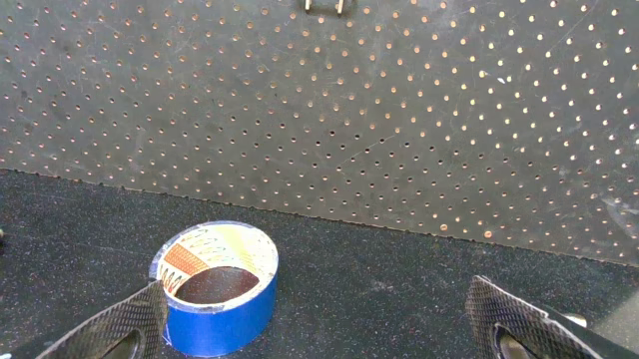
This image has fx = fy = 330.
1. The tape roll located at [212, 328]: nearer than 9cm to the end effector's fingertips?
no
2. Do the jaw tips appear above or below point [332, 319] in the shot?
above
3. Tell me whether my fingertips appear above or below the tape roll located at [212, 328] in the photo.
above
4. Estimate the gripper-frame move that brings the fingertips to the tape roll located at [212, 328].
left: 7.0cm, down: 11.0cm, forward: 6.7cm
